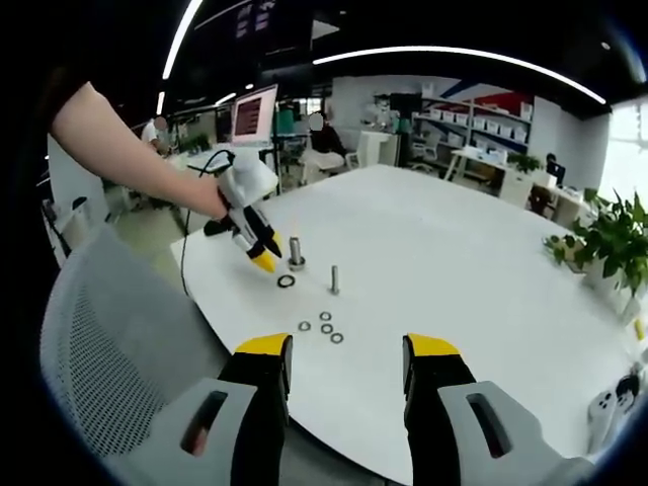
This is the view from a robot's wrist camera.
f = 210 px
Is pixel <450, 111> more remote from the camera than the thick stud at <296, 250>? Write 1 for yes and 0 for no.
1

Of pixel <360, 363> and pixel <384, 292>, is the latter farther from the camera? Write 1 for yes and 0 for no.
1

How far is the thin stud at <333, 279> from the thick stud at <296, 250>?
About 10 centimetres, straight-line.

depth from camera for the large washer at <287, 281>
About 39 centimetres from the camera.

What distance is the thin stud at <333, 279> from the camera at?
It's roughly 35 centimetres from the lens.

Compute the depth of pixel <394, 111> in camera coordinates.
About 353 centimetres.

